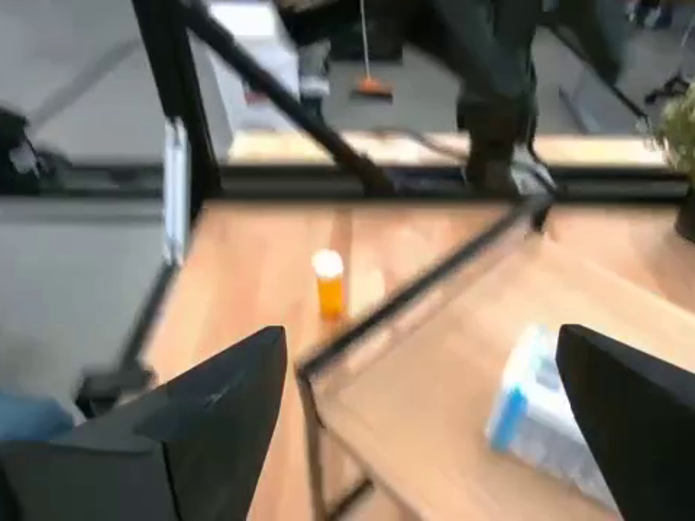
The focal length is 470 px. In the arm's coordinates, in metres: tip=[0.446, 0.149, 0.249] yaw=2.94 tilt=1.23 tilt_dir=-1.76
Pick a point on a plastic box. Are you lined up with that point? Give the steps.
Plastic box: at (535, 408)
Where the gripper would land if lowered vertically: below the picture
Offset right in the picture ~ 0.051 m
Offset up in the picture ~ 0.033 m
Picture right, in the arm's axes = (cos(yaw), sin(yaw)) = (cos(2.94), sin(2.94)) = (-0.980, 0.200)
Picture up, in the arm's axes = (-sin(yaw), cos(yaw)) = (-0.200, -0.980)
Move = offset right * picture right + offset up * picture up = 0.051 * (-0.980, 0.200) + 0.033 * (-0.200, -0.980) = (-0.057, -0.022) m
New position = tip + move = (0.446, 0.149) + (-0.057, -0.022) = (0.389, 0.127) m
Distance to move = sqrt((-0.057)**2 + (-0.022)**2) = 0.061 m
Lined up (within 0.02 m)? 0.061 >= 0.02, so no
